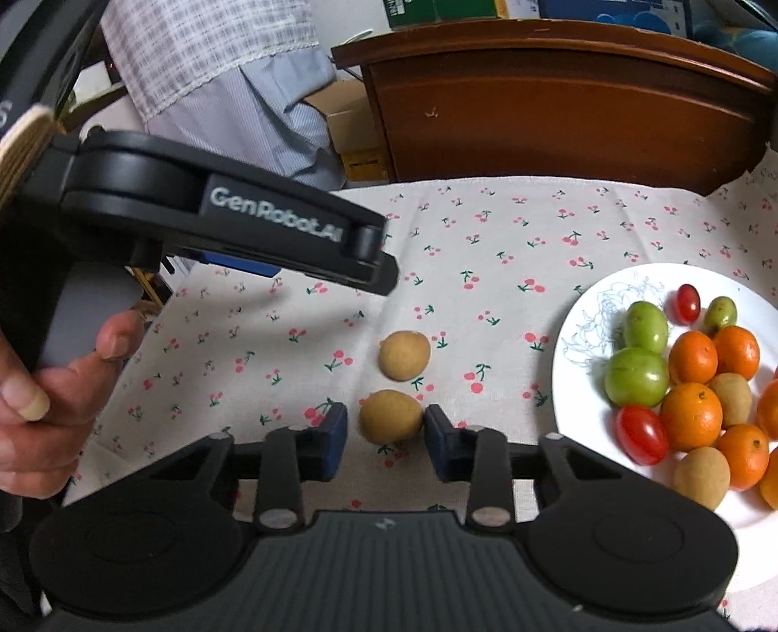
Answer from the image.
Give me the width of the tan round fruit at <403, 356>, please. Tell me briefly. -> Looks like 0.027 meters.
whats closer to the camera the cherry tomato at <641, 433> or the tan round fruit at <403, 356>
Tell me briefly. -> The cherry tomato is in front.
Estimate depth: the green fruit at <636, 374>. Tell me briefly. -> 0.130 meters from the camera.
